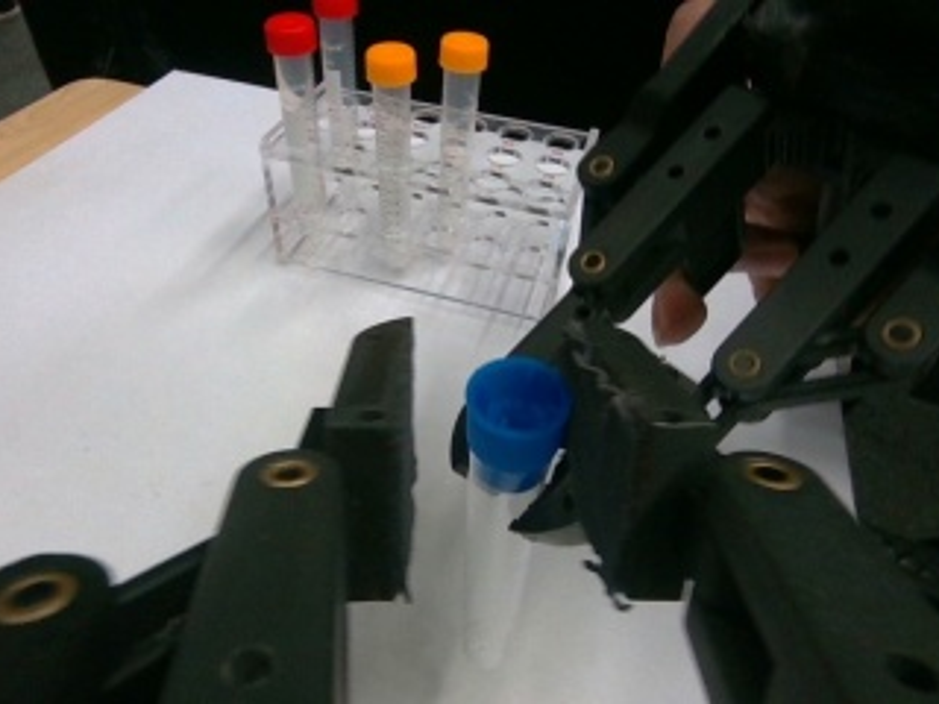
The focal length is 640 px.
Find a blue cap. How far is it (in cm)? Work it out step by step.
Location: (514, 388)
Edges: (519, 359), (519, 491)
Span in the image = 491 - 359 = 132 px
Real span ~ 2.1 cm
Distance from the camera = focal length * real span / span in the image = 640 * 2.1 / 132 = 10.2 cm
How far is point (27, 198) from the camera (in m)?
0.392
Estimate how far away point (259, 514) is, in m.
0.066
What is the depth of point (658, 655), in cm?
21.9
